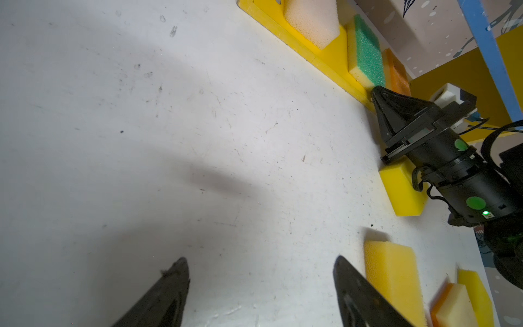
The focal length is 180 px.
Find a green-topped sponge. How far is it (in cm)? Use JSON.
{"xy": [365, 61], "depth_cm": 28.2}
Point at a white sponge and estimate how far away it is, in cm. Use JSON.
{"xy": [311, 16], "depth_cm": 21.2}
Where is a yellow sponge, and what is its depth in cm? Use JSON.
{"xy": [407, 200], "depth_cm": 26.7}
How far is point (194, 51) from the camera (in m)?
0.155
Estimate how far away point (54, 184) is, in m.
0.091
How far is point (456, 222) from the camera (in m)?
0.245
